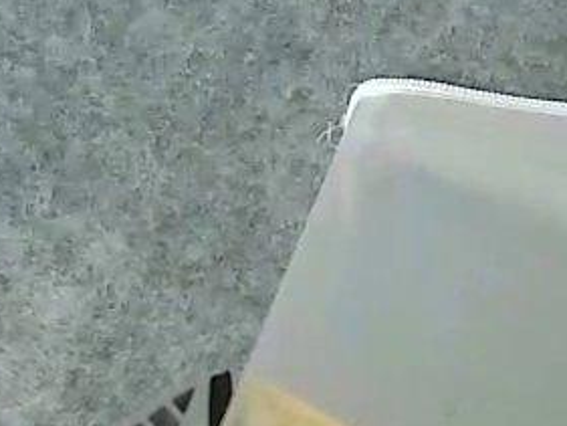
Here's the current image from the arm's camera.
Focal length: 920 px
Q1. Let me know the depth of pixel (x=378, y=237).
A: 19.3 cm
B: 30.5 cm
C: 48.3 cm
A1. A

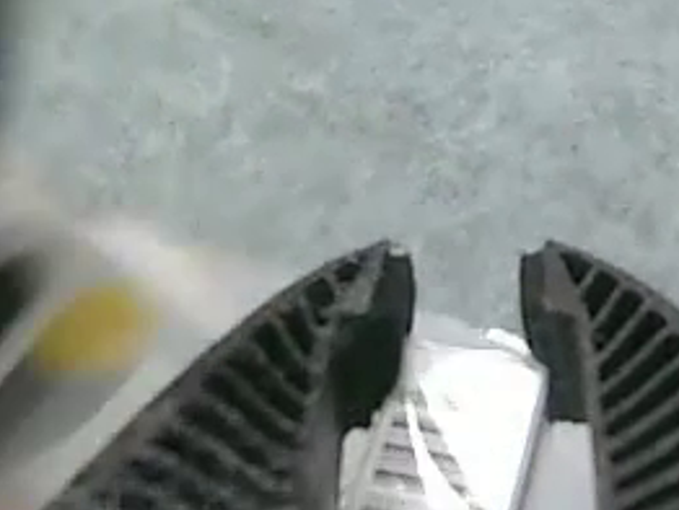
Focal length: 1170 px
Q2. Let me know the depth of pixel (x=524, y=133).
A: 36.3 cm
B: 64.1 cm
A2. A

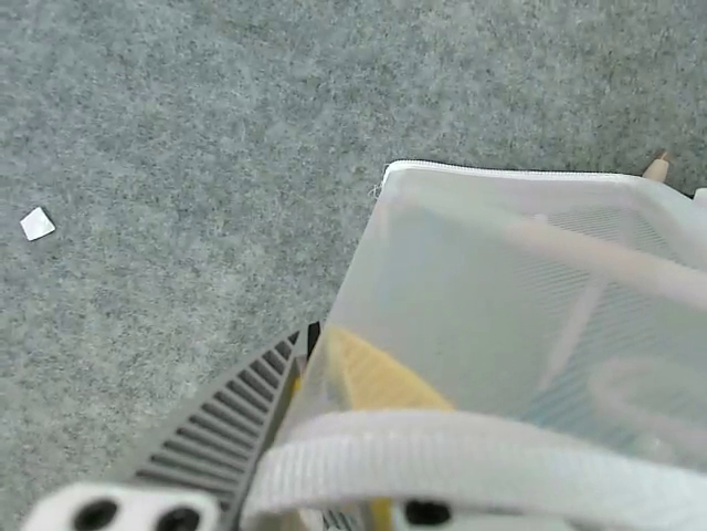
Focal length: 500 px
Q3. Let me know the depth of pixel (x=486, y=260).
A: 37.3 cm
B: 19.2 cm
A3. B

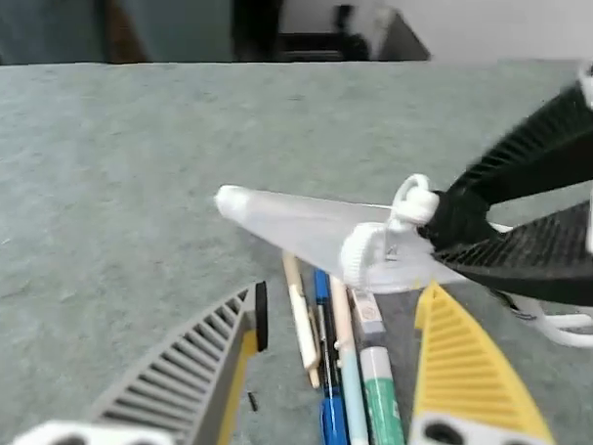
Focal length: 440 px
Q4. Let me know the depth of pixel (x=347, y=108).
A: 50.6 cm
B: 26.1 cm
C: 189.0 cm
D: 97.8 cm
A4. A

